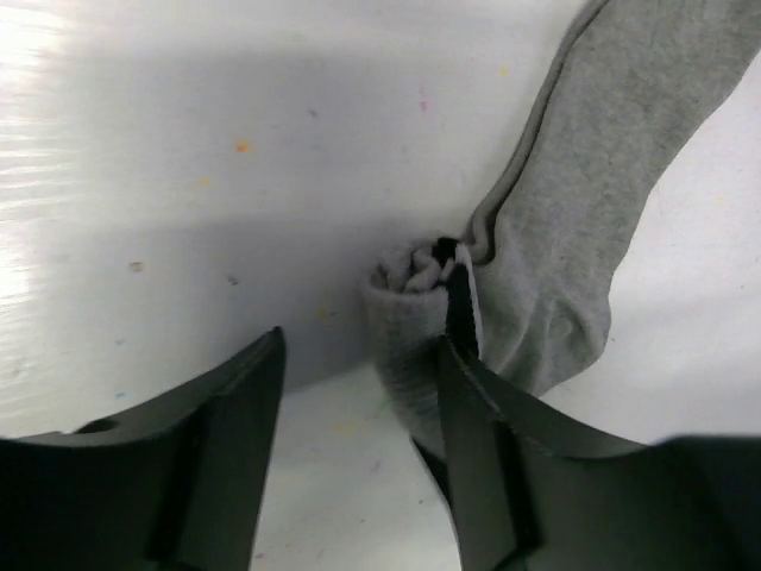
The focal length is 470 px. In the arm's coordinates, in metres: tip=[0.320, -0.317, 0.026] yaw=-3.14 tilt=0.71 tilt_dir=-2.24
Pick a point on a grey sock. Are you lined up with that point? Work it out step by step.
Grey sock: at (643, 68)
Spot straight below the gripper: (341, 326)
Gap right in the image ≈ 0.120 m
Gap up in the image ≈ 0.087 m
Image right, in the arm's axes = (cos(yaw), sin(yaw)) = (cos(-3.14), sin(-3.14)) = (-1.000, -0.002)
Image up, in the arm's axes = (-sin(yaw), cos(yaw)) = (0.002, -1.000)
Move = gap right * image right + gap up * image up = 0.120 * (-1.000, -0.002) + 0.087 * (0.002, -1.000) = (-0.120, -0.087) m
Goal = tip + move = (0.320, -0.317) + (-0.120, -0.087) = (0.200, -0.404) m
Length of the move = sqrt((-0.120)^2 + (-0.087)^2) = 0.148 m
Lined up (within 0.02 m)? 0.148 >= 0.02, so no
